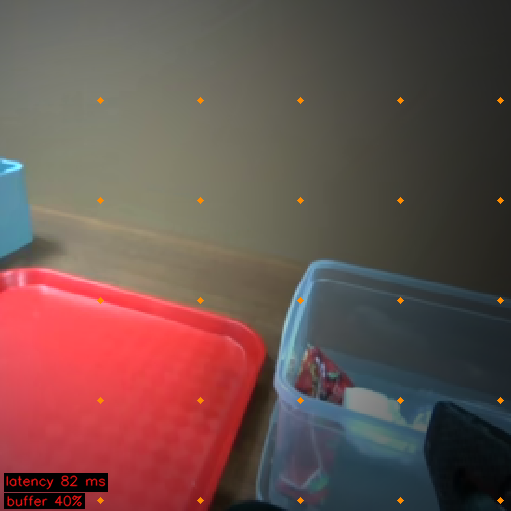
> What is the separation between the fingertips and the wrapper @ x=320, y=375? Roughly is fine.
298 mm
